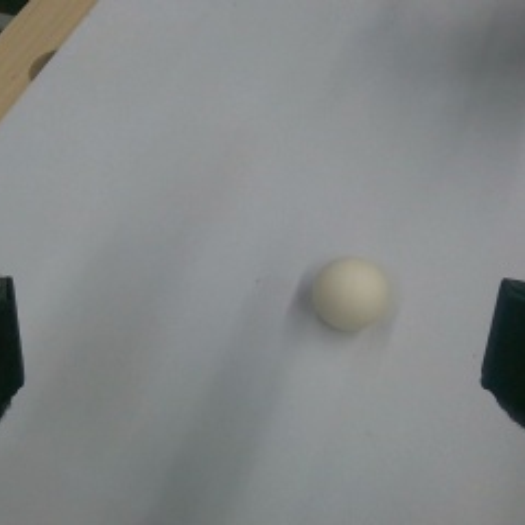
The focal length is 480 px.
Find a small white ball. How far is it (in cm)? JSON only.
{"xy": [351, 285], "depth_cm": 24.7}
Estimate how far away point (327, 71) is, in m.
0.376
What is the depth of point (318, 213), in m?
0.315
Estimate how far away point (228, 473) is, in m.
0.248
